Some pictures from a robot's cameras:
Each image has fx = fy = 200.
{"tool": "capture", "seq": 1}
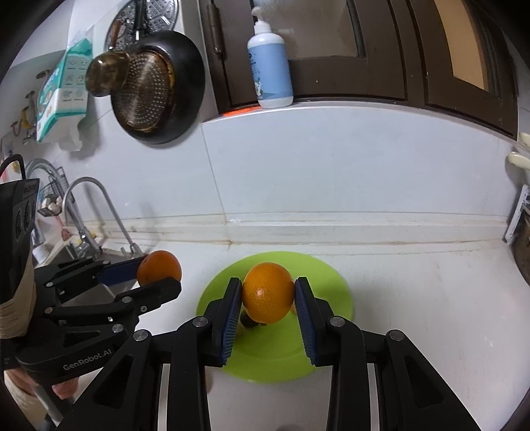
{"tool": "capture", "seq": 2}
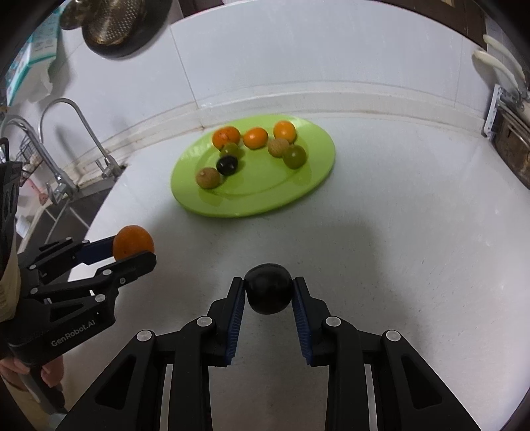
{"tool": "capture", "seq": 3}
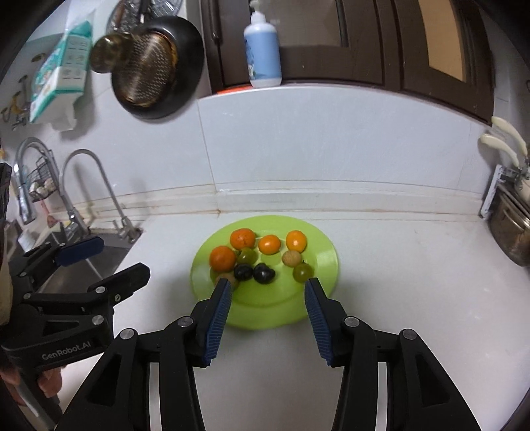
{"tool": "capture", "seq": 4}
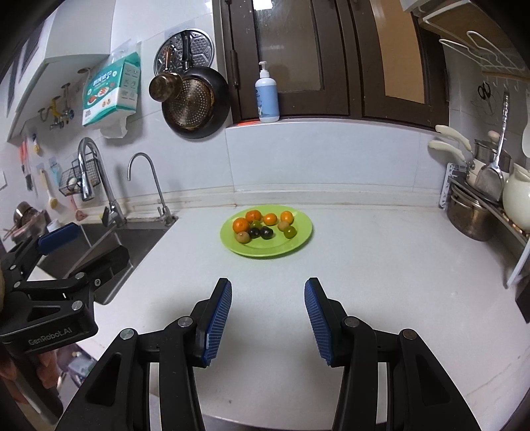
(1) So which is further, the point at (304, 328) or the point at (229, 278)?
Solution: The point at (229, 278)
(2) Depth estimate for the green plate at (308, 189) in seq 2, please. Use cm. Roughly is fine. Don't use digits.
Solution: Nineteen centimetres
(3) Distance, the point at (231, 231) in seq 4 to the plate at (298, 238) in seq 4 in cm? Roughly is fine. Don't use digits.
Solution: Sixteen centimetres
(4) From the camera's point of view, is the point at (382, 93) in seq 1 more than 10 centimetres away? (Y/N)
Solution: Y
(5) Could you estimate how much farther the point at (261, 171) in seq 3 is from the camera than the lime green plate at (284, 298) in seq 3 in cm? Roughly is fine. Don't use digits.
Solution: Thirteen centimetres
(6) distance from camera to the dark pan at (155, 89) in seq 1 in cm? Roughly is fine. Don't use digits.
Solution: Twenty-three centimetres
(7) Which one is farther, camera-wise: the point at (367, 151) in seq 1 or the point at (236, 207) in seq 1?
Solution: The point at (236, 207) in seq 1
